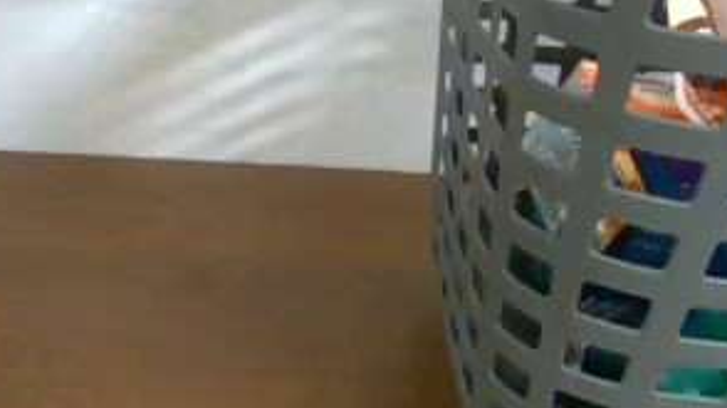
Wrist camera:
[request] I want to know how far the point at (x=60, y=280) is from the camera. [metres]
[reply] About 0.446 m.
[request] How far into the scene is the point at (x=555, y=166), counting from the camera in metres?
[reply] It's roughly 0.248 m from the lens.
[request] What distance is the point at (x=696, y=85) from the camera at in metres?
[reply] 0.226 m from the camera.
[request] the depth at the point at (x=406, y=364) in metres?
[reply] It's about 0.419 m away.
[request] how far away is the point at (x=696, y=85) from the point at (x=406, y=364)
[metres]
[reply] That's roughly 0.233 m.
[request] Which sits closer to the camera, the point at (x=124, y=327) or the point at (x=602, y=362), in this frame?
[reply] That's the point at (x=602, y=362).
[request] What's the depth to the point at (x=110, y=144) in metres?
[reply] Approximately 0.608 m.
